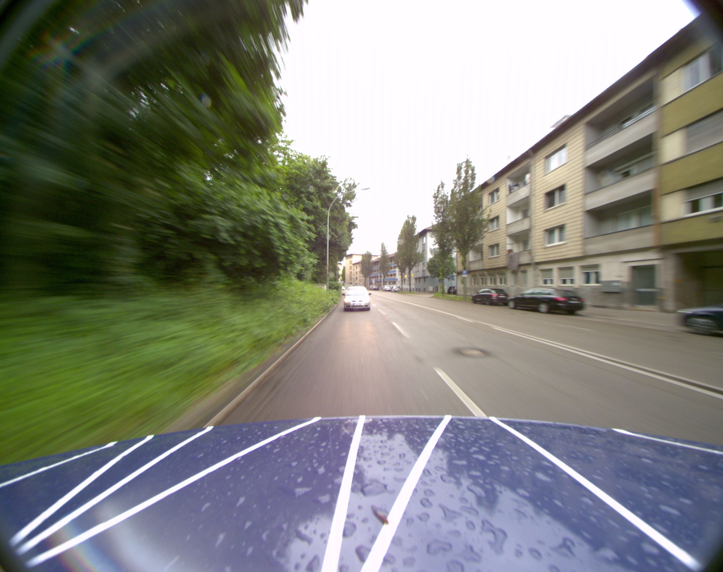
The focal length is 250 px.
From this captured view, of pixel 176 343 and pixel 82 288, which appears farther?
pixel 82 288

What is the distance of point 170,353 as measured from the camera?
3.69 metres

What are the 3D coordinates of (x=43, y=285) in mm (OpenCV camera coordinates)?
(-5298, -60, 4207)

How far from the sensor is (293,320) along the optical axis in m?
8.14

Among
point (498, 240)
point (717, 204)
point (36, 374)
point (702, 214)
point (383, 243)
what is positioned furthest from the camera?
point (383, 243)

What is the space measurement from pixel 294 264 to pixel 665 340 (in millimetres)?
12995

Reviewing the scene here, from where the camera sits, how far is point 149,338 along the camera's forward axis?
12.5 feet

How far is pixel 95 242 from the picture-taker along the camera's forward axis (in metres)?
4.53

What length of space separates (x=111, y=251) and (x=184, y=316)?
5.65 ft

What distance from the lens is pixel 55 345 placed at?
3.36m

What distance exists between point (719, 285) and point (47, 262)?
23145 millimetres

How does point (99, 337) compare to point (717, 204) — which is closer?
point (99, 337)

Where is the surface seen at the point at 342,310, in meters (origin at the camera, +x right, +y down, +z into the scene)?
(-1.43, 1.48, 17.46)

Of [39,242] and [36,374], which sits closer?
[36,374]

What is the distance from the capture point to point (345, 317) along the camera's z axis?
13.6 m

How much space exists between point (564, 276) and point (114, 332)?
24.4 metres

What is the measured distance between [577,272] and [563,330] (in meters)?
10.7

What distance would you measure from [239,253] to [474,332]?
27.6 ft

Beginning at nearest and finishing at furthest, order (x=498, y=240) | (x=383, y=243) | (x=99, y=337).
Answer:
(x=99, y=337)
(x=498, y=240)
(x=383, y=243)

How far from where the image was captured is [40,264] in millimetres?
3430

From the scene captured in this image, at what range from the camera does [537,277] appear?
2153cm

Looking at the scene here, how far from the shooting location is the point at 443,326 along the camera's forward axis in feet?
35.8

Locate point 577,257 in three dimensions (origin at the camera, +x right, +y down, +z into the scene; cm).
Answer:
(1474, -214, 1747)
